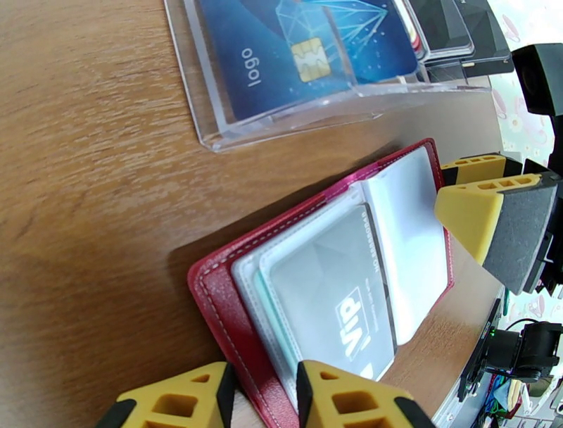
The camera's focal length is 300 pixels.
Is the robot's tool lined up with the card holder at (x=217, y=298), allowing 0.02 m of error? Reply YES or NO.
Answer: NO
In the end effector frame, what up/down move lines me up with the blue card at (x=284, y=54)? Reply in plain English.
Answer: The blue card is 0.091 m up.
In the approach direction, what's the distance between the fingertips and the blue card? Reply in plain English.
Answer: Approx. 0.020 m.
remaining TCP advance to the card holder at (x=217, y=298)? Reply in plain English.
Answer: Roughly 0.005 m.
